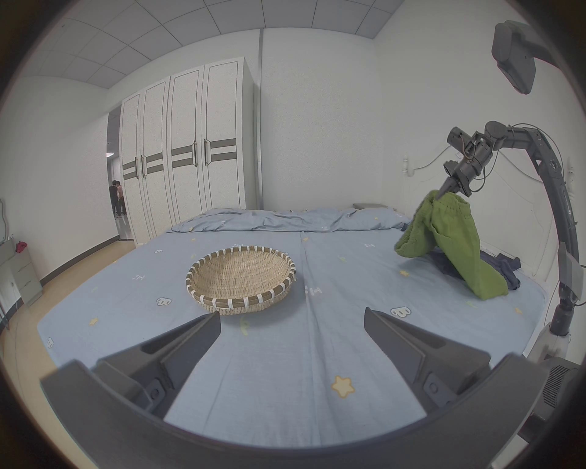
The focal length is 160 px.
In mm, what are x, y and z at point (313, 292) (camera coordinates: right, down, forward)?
(54, 149, 397)

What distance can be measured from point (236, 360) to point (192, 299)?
0.224 metres

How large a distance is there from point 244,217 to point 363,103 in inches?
78.27

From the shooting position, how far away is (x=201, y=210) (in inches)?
54.48

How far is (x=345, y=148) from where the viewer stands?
5.615ft

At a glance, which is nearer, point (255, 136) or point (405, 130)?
point (405, 130)

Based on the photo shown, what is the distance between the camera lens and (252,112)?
1461 millimetres

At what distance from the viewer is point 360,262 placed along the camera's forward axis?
0.547m

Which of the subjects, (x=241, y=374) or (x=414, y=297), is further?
(x=414, y=297)

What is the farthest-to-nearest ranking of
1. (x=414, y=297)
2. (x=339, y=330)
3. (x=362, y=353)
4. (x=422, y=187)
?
1. (x=422, y=187)
2. (x=414, y=297)
3. (x=339, y=330)
4. (x=362, y=353)

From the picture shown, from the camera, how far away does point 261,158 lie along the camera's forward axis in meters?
1.719

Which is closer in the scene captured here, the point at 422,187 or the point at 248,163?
the point at 422,187

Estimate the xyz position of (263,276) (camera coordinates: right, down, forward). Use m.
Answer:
(-0.088, 0.125, 0.461)

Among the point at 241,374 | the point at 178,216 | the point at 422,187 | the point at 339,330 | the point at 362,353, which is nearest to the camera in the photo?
the point at 241,374

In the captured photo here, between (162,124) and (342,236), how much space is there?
1.881 meters

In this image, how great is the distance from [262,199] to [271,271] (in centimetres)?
153.2

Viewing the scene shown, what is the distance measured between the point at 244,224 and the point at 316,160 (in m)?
1.301

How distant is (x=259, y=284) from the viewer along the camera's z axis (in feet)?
1.428

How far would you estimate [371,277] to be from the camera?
45.6 cm

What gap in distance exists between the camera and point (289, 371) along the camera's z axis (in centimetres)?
20.5

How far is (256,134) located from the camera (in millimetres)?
1601

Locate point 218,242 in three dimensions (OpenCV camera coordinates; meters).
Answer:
(-0.365, 0.037, 0.739)

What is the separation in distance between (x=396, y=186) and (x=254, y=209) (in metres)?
1.604
